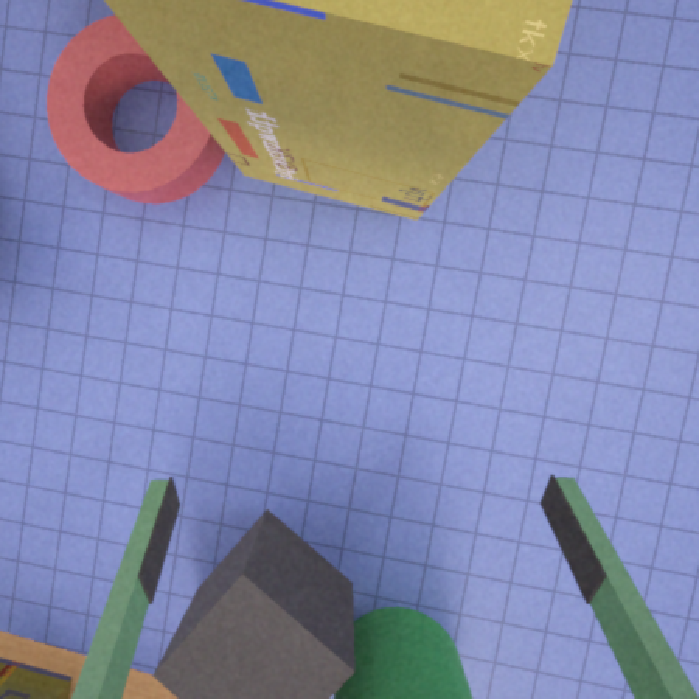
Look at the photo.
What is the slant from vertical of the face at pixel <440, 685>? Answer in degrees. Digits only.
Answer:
0
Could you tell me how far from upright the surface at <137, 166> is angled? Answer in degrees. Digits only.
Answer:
90
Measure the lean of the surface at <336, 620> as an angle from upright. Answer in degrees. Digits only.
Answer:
0
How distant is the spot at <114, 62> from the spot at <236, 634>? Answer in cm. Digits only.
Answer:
18
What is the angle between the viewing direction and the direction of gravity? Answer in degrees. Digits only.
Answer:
6
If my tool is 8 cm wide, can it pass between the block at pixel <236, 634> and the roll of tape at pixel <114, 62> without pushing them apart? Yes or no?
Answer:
Yes.
